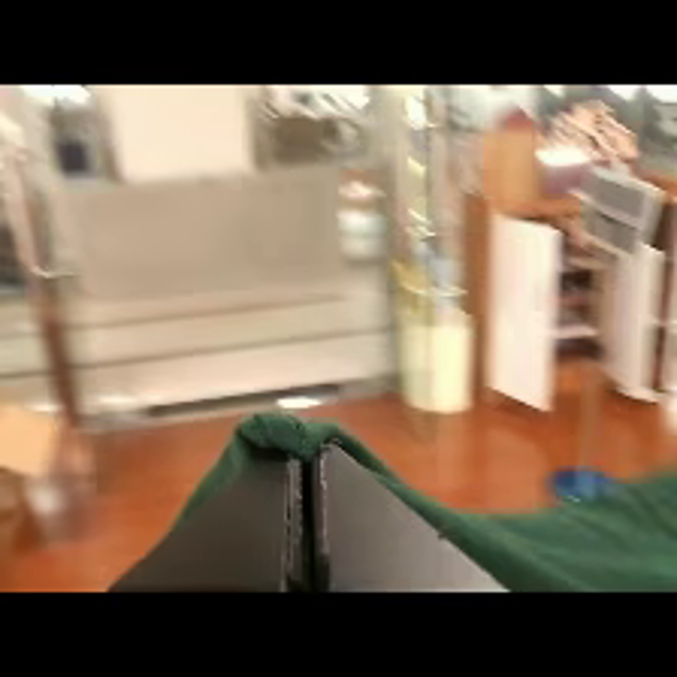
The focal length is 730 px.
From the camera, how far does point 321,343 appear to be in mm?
2429

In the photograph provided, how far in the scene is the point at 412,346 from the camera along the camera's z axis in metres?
2.42

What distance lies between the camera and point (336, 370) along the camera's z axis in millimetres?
2479
